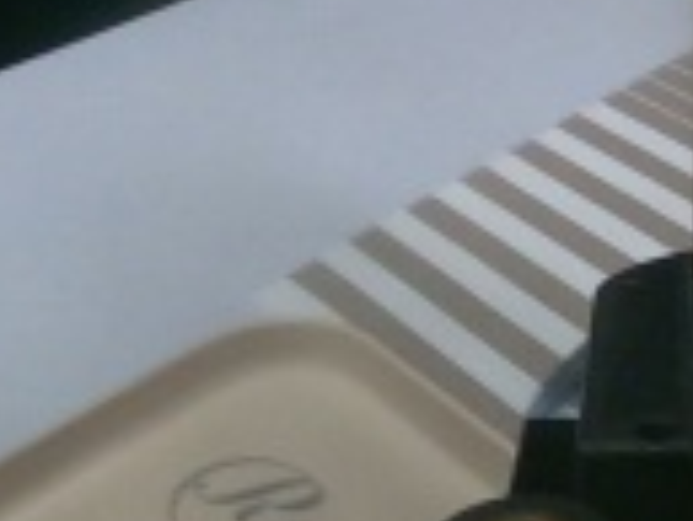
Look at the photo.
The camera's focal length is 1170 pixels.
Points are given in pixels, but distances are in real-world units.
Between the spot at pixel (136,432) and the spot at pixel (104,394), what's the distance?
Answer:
Approximately 0.5 inches
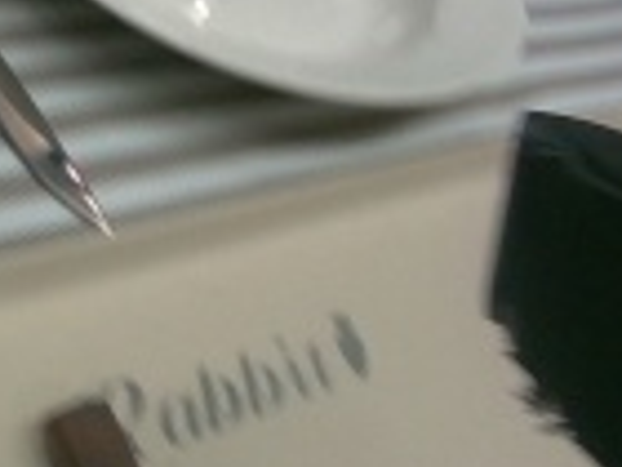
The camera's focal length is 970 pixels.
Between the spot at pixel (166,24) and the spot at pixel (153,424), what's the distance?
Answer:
Approximately 5.1 inches
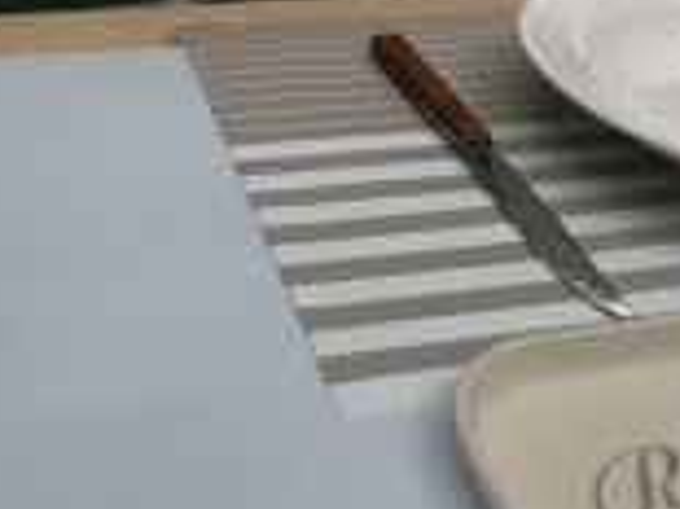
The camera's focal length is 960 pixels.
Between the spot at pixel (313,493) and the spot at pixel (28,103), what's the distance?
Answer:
Approximately 9.0 inches
